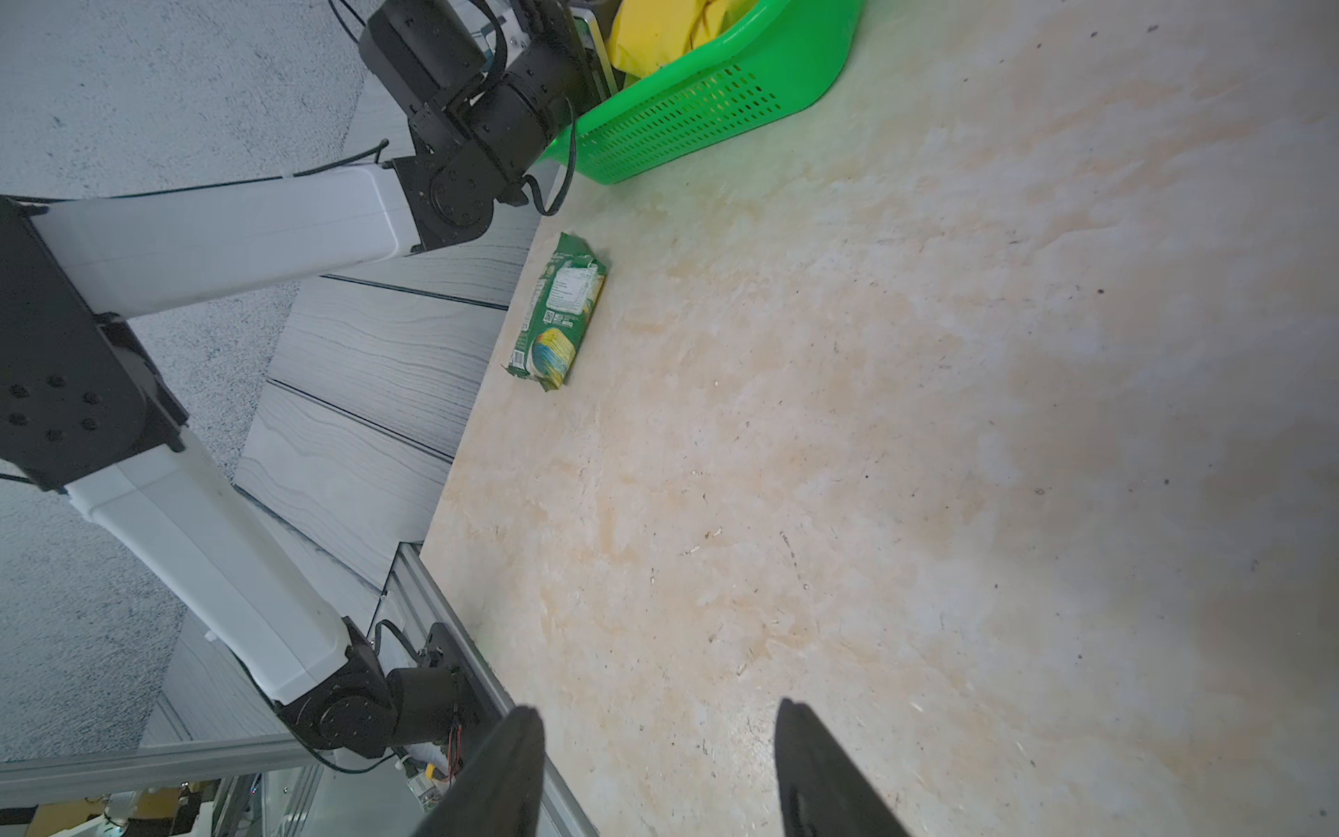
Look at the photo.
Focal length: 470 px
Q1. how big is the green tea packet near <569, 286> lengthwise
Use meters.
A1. 0.148 m

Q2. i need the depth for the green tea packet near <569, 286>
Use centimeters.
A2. 48.0 cm

